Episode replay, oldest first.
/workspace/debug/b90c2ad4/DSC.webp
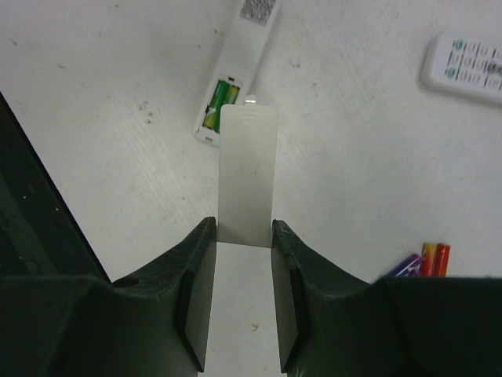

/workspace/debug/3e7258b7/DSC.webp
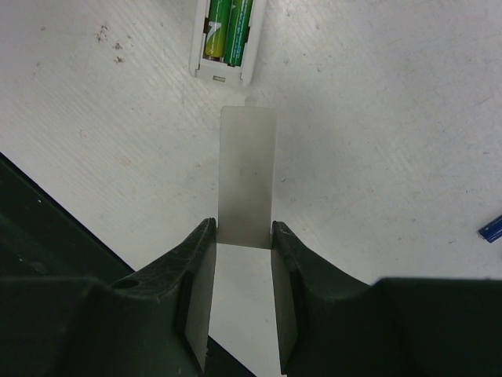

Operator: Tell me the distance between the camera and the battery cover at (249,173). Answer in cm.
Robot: 13.0 cm
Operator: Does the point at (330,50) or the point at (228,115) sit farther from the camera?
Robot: the point at (330,50)
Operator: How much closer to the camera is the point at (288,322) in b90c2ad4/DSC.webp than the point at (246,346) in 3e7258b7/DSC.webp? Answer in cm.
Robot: 21.4 cm
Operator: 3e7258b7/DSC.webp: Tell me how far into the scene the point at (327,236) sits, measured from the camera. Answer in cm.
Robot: 23.7 cm
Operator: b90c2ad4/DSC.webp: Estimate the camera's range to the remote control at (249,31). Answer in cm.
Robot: 27.6 cm
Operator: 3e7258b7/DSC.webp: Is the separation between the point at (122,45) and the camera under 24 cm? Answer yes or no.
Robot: yes
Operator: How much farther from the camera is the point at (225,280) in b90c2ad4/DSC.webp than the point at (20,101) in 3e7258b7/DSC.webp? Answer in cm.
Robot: 10.9 cm
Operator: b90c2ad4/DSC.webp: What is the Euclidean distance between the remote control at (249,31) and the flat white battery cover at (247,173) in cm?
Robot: 19.7 cm
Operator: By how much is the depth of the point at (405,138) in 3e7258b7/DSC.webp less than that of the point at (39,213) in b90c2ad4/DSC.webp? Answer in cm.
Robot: 10.6 cm
